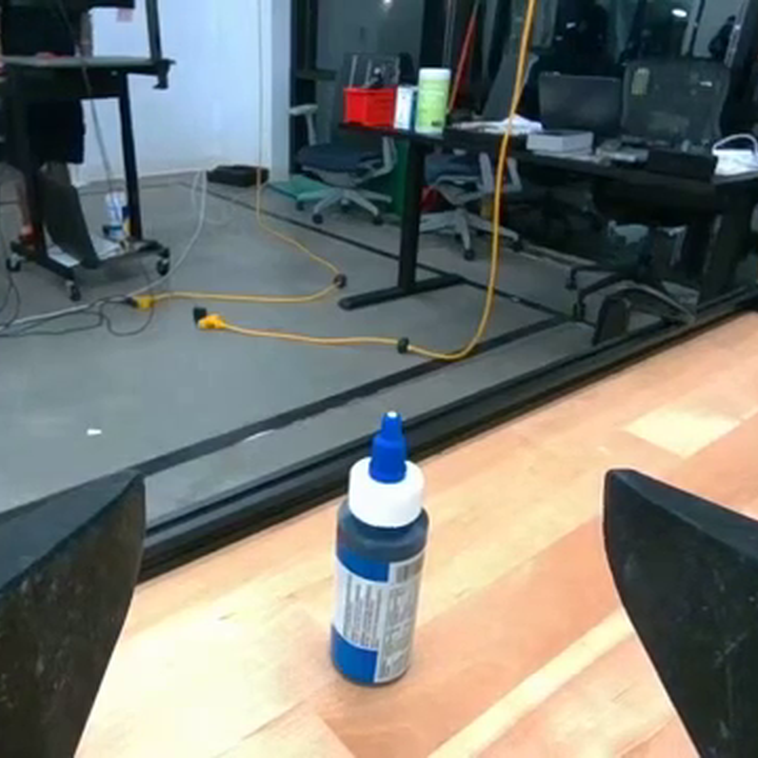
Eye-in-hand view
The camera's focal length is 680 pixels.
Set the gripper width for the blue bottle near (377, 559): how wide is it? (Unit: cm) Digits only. 3.2
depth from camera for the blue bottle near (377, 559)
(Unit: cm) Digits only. 24.7
